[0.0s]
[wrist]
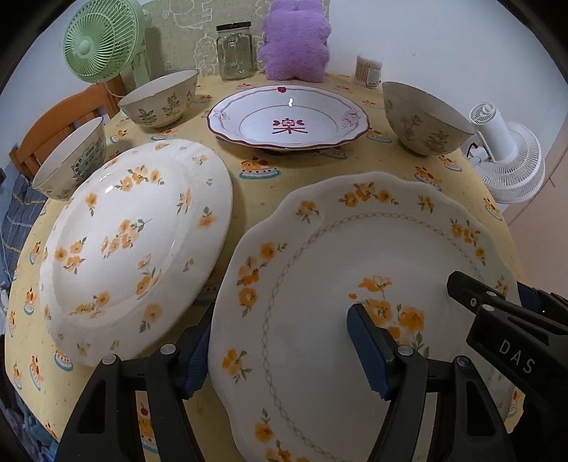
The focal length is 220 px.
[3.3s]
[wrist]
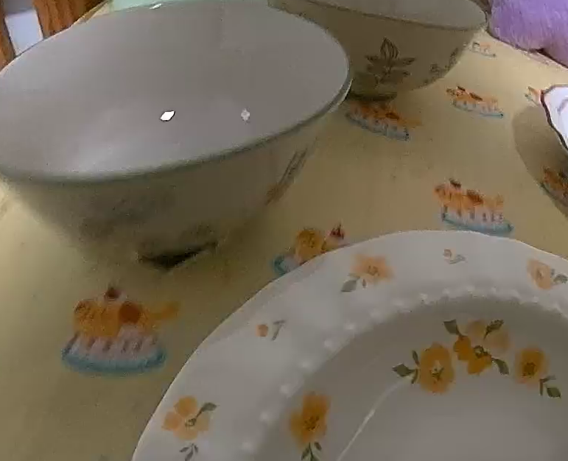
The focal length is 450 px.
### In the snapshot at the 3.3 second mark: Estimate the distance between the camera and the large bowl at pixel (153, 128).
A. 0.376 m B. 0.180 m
B.

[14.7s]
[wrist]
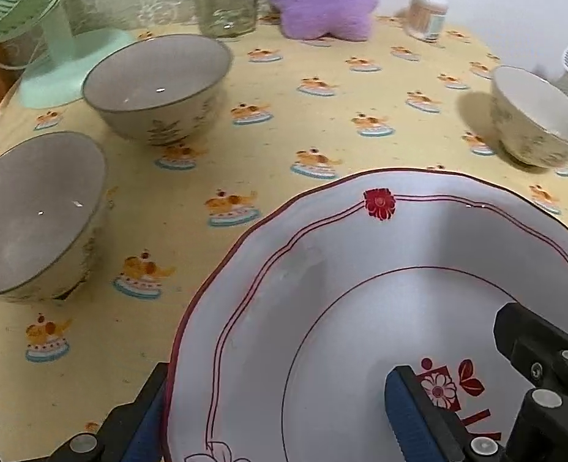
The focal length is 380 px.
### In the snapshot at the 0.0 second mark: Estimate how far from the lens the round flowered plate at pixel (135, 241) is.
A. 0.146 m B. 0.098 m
A.

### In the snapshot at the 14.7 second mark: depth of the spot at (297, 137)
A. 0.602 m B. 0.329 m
B.

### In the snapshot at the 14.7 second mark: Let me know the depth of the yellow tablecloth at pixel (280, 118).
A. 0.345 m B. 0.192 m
A.

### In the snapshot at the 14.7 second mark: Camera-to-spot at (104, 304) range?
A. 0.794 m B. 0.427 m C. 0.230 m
C.

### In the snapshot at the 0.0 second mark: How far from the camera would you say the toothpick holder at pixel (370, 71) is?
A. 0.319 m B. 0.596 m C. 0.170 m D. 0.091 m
A.

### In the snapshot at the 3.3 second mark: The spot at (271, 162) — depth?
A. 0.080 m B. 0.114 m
B.

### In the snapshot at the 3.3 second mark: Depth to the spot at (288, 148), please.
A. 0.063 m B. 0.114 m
B.

